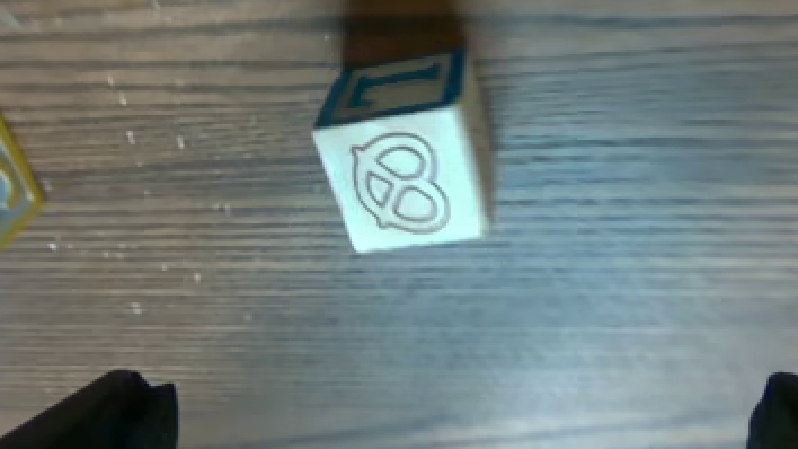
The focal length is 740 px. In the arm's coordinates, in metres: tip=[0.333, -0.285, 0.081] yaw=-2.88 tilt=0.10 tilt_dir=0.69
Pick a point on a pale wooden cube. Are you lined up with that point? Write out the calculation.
Pale wooden cube: pixel (400, 134)
Spot straight below the gripper: (456, 194)
Offset right in the picture ≈ -0.011 m
Offset up in the picture ≈ 0.013 m
Picture right, in the arm's axes = (cos(yaw), sin(yaw)) = (cos(-2.88), sin(-2.88)) = (-0.966, -0.259)
Picture up, in the arm's axes = (-sin(yaw), cos(yaw)) = (0.259, -0.966)
Move = offset right * picture right + offset up * picture up = -0.011 * (-0.966, -0.259) + 0.013 * (0.259, -0.966) = (0.014, -0.010) m
Target = tip + move = (0.333, -0.285) + (0.014, -0.010) = (0.347, -0.295) m
Distance to move = sqrt(0.014^2 + (-0.010)^2) = 0.017 m
Lined up (within 0.02 m)? 0.017 < 0.02, so yes
